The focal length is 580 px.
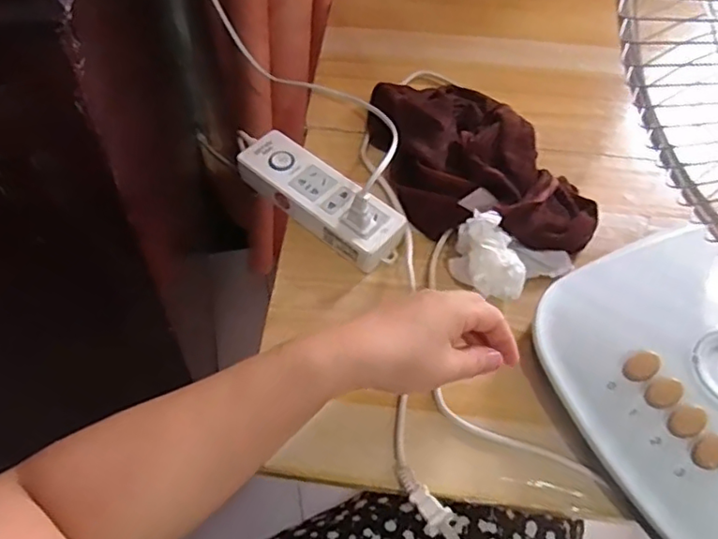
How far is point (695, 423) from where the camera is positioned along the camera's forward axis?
406 millimetres

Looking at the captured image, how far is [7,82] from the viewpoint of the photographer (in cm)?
28.3

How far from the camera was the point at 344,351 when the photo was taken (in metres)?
0.349

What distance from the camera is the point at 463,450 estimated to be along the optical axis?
456mm

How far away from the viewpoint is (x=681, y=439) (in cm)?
40.5

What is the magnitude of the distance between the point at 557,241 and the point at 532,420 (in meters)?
0.158

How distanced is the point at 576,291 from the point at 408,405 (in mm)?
159

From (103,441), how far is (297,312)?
0.687 ft

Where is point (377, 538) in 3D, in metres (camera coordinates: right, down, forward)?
(0.013, 0.203, 0.475)

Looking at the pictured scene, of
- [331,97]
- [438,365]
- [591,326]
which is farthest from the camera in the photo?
[331,97]

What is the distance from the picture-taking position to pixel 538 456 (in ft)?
1.497

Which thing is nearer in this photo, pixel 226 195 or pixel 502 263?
pixel 502 263

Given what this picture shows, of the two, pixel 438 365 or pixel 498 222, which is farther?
pixel 498 222

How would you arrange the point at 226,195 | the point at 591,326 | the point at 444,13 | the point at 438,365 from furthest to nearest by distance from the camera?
the point at 226,195
the point at 444,13
the point at 591,326
the point at 438,365

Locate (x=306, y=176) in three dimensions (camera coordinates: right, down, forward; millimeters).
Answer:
(-50, -89, 538)

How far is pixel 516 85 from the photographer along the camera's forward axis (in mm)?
684

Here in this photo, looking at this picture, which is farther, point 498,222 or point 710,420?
point 498,222

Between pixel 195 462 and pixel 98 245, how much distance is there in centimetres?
19.9

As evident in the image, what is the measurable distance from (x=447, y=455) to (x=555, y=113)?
40.2 cm

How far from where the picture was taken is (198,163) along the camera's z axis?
1.039 meters

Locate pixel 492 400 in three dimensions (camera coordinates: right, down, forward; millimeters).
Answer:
(103, 99, 473)

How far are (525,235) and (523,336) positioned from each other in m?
0.089

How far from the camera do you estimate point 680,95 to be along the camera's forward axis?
0.335 metres
